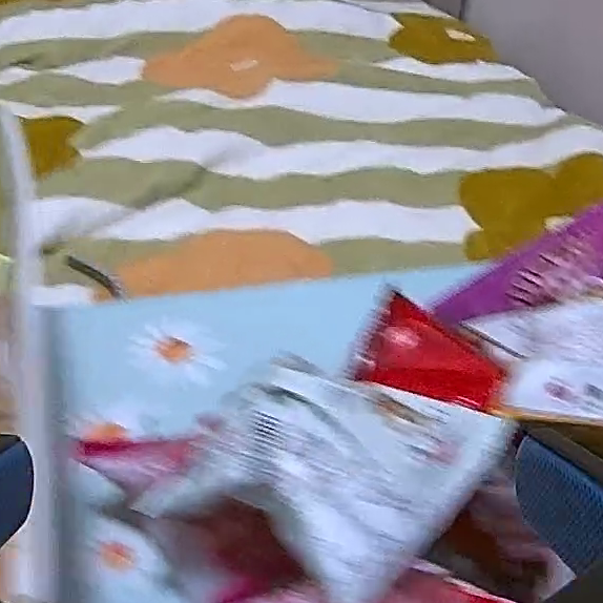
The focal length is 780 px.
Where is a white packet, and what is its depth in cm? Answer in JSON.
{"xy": [340, 470], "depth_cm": 27.9}
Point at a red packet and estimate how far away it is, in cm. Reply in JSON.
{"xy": [424, 354], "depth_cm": 39.2}
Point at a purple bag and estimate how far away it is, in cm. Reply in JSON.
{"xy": [561, 270], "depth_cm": 44.5}
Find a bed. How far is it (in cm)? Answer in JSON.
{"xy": [288, 123], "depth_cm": 102.2}
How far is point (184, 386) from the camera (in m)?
0.440
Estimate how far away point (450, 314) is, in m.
0.499
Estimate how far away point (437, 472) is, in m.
0.297
